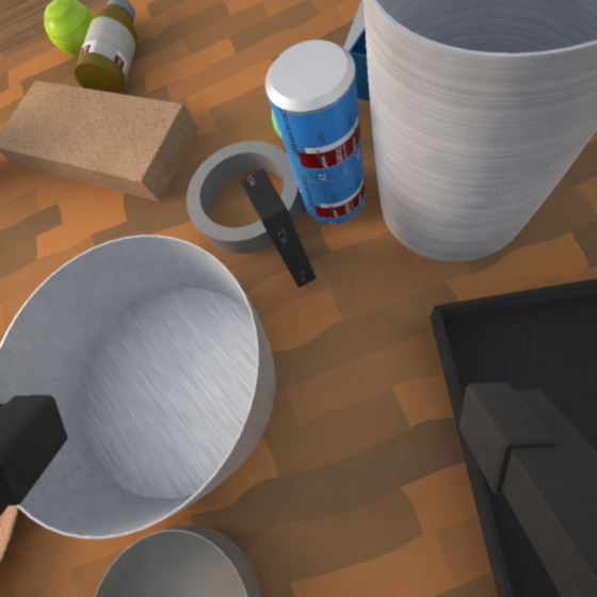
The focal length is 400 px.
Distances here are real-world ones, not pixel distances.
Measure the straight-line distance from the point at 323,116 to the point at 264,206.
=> 6.0 cm
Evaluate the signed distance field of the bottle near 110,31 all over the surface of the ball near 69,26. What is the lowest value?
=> 0.5 cm
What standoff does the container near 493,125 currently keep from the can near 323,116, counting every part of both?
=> 0.7 cm
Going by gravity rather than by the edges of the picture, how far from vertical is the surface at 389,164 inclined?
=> 2 deg
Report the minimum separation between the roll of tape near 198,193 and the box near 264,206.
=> 1.4 cm
